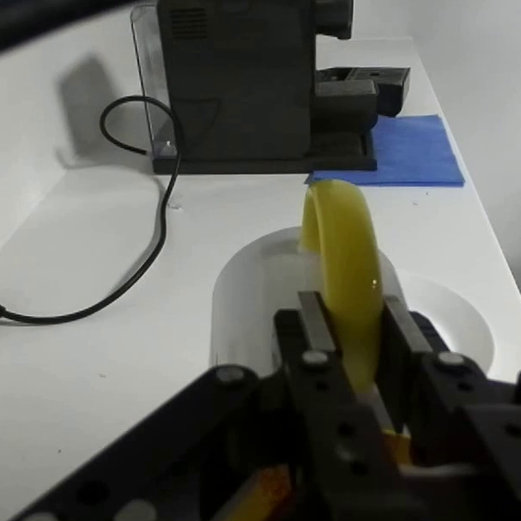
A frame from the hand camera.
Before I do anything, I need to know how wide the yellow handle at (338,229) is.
Approx. 1.6 centimeters.

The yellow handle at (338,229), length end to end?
Approx. 5.9 centimeters.

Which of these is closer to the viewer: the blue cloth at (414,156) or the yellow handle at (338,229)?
The yellow handle.

